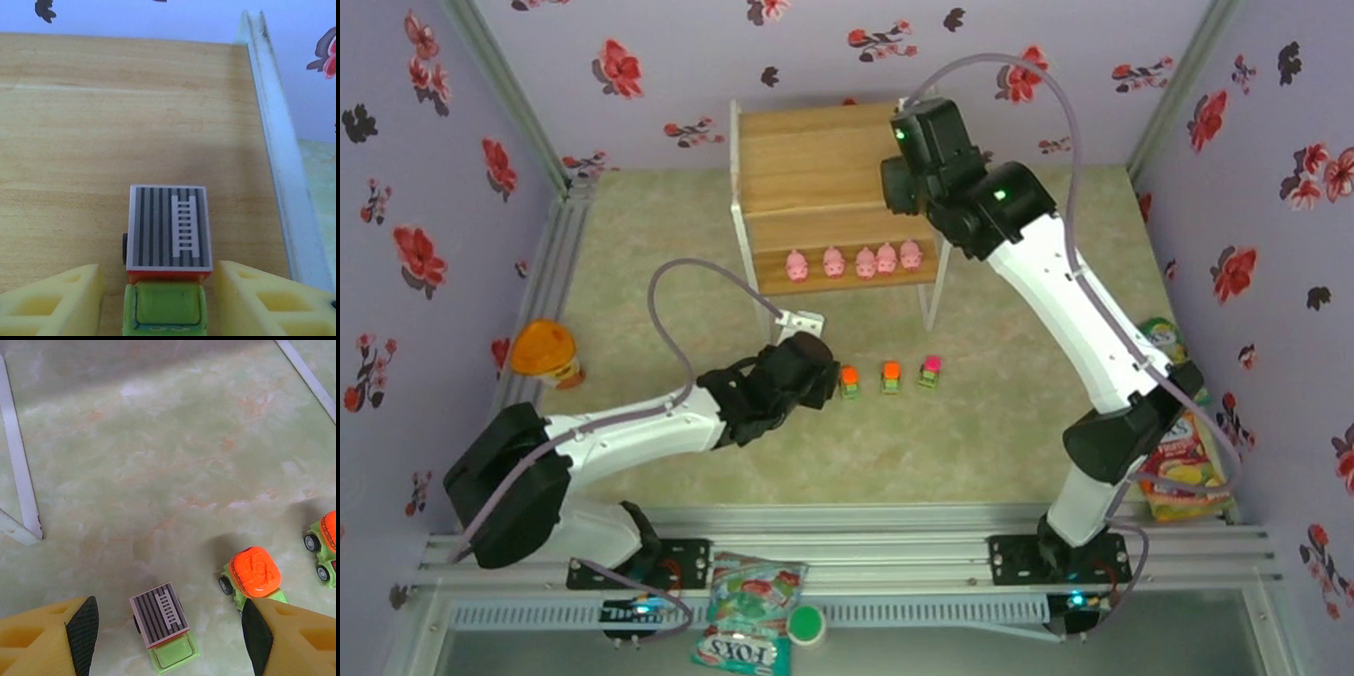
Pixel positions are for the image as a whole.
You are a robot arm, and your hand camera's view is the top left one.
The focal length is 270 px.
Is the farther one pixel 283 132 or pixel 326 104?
pixel 326 104

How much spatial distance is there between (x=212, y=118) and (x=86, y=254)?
0.332 ft

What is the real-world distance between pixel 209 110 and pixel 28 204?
0.365ft

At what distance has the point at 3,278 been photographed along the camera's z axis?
0.109m

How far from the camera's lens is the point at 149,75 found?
0.175m

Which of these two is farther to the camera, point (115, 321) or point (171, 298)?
point (115, 321)

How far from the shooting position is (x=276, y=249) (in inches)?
4.86

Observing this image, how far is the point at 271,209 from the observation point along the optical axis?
13.3 centimetres

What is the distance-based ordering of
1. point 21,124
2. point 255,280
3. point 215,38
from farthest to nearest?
point 215,38
point 21,124
point 255,280

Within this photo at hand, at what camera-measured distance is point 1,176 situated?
0.132 meters

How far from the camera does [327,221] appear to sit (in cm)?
49.6

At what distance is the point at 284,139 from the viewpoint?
0.124 m

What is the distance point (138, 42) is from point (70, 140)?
9.3 cm

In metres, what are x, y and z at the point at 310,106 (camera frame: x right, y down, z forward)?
(0.261, -0.113, 0.510)

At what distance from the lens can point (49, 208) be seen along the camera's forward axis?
0.413 feet

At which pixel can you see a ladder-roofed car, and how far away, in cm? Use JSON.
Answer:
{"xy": [168, 237], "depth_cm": 8.6}

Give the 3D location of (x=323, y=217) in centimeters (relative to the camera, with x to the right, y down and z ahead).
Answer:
(27.9, 9.0, 49.9)

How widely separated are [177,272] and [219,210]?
55mm
